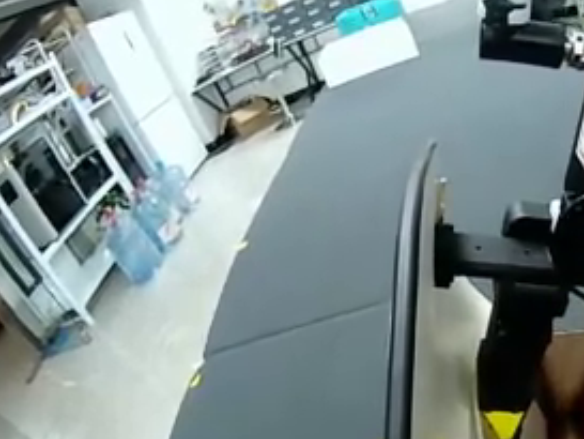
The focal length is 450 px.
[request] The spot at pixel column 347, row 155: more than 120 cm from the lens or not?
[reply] no
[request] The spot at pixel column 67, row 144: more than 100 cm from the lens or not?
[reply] yes
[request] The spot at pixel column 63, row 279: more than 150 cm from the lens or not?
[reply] yes
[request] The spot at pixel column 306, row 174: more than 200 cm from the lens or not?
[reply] no
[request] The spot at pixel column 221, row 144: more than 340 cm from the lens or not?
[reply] yes
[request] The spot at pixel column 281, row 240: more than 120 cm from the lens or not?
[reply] no
